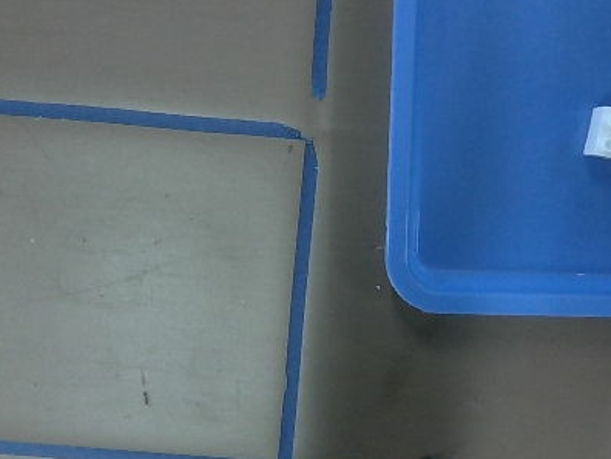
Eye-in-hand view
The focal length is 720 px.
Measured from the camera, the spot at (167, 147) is 49 cm away.
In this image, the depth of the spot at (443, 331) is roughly 50 cm.
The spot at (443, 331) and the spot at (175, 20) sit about 28 cm from each other.
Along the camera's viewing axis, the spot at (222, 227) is 49 cm out.
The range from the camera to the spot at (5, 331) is 50 cm.
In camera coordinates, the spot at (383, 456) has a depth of 51 cm.
